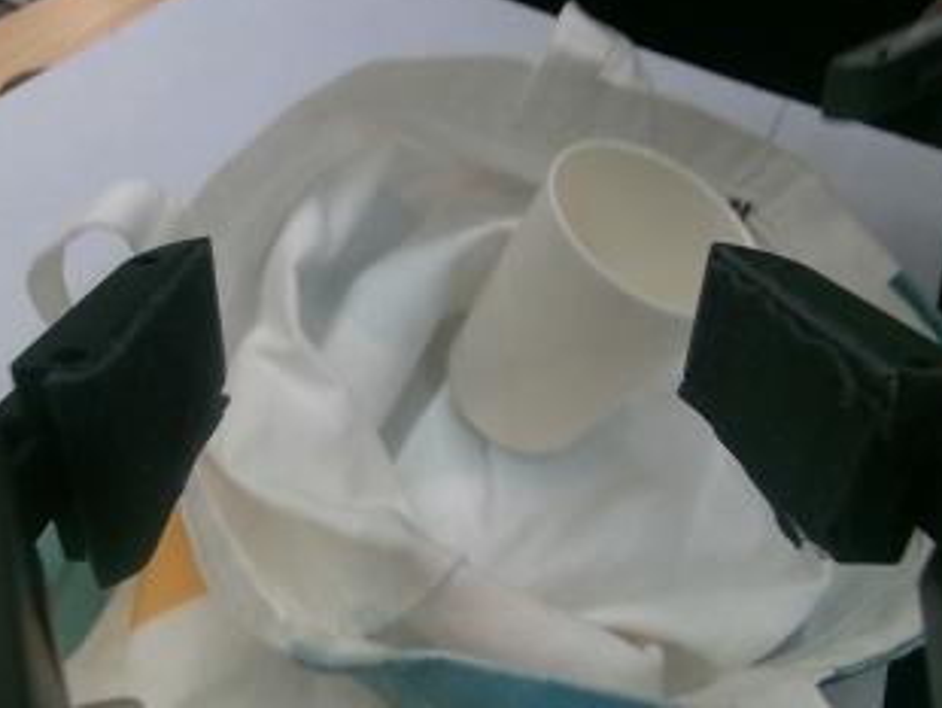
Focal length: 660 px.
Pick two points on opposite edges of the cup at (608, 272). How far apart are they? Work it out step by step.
Physical span ~ 11.6 cm
Edge pixels: (504, 444), (675, 164)
Apparent span = sqrt((675 - 504)**2 + (444 - 164)**2) = 328 px
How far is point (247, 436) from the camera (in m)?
0.191
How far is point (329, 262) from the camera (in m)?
0.242
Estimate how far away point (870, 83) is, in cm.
18.7
